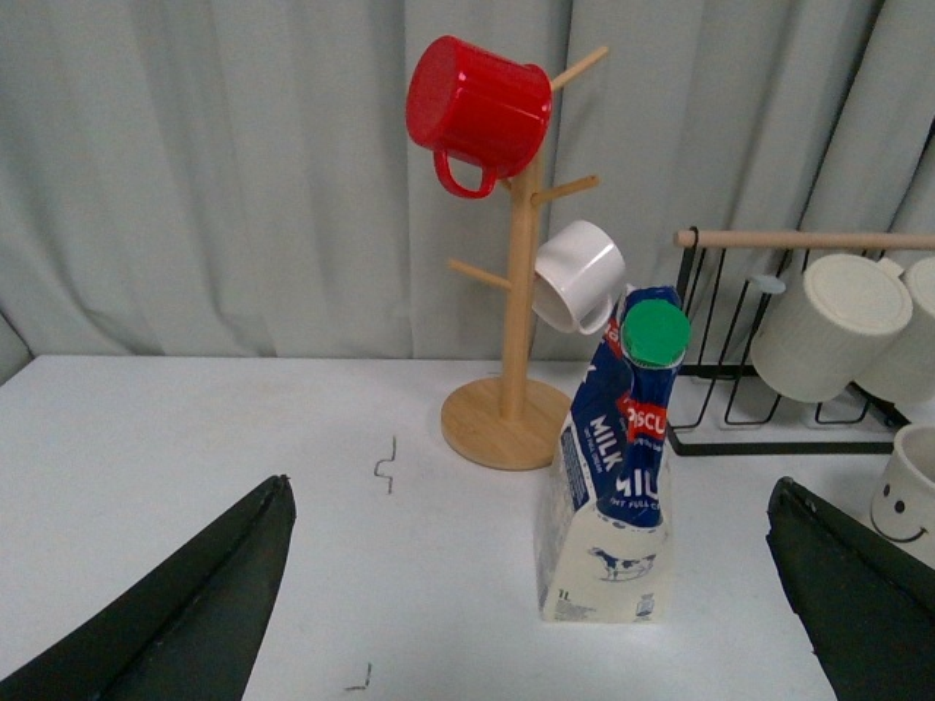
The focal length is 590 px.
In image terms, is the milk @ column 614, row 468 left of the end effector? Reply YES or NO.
NO
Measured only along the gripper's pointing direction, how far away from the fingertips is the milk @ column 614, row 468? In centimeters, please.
16.2 cm
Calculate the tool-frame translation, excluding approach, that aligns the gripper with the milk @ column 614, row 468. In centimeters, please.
right: 6.9 cm / down: 13.6 cm
